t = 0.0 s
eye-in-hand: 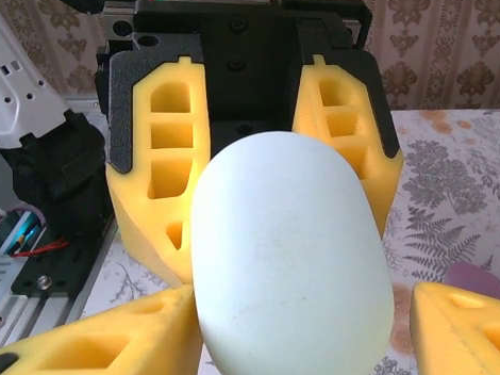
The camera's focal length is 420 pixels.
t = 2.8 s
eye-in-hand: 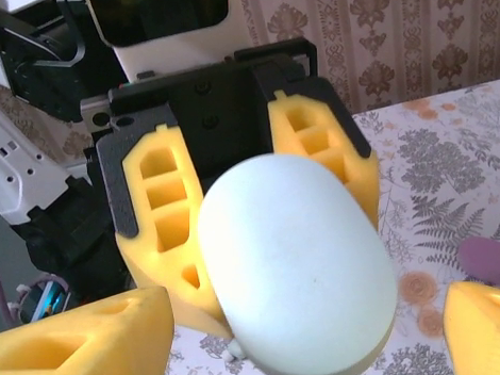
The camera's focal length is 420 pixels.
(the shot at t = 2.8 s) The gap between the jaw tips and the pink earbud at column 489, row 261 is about 15.1 inches.
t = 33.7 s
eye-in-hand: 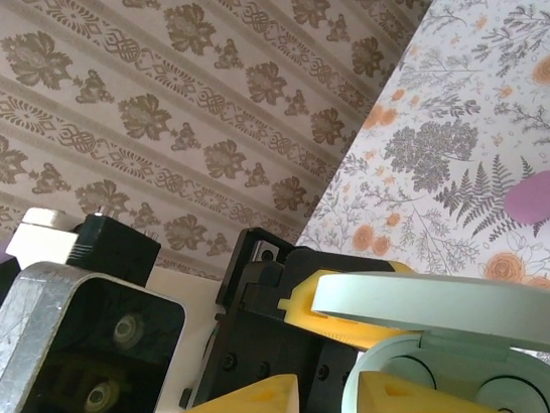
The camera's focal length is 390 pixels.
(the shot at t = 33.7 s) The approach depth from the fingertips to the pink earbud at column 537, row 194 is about 11.2 inches.
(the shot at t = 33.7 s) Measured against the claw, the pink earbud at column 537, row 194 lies right.
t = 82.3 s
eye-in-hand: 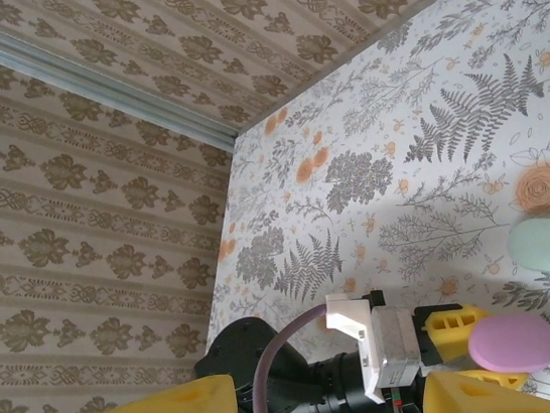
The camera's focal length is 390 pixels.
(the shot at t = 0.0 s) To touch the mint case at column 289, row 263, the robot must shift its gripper 0.2 inches to the left, 0.6 inches up and 0.2 inches back.
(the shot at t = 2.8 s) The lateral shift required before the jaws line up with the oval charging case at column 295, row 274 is 0.1 inches to the left.
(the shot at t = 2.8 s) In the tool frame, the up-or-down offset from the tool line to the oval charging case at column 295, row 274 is 0.3 inches up.
